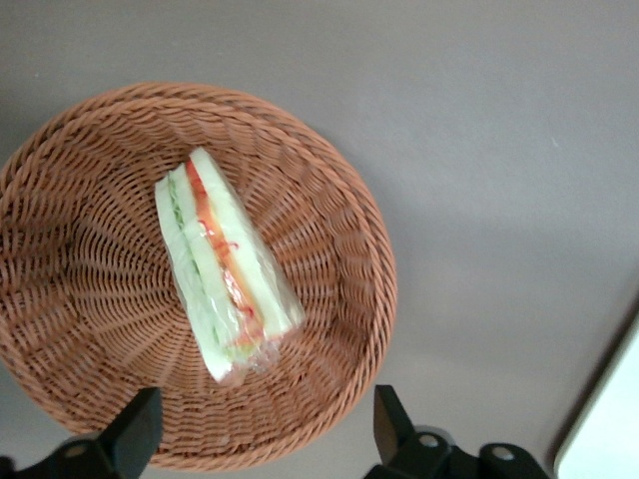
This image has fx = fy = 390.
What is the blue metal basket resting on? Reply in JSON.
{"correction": "The basket is brown and woven, not blue metal", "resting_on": "a plain grey surface"}

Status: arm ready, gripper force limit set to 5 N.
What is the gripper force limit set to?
5 N

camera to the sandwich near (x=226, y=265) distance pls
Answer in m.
0.221 m

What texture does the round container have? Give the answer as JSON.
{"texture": "woven wicker-like strands"}

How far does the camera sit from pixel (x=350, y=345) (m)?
0.304 m

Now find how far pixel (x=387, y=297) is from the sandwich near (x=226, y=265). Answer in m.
0.120 m

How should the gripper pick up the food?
Grip it gently by its sides so the soft bread isn't squashed.

